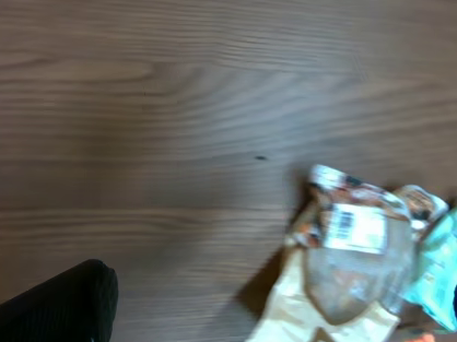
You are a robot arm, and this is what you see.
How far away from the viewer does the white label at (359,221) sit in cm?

28.8

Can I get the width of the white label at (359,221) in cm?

3.7

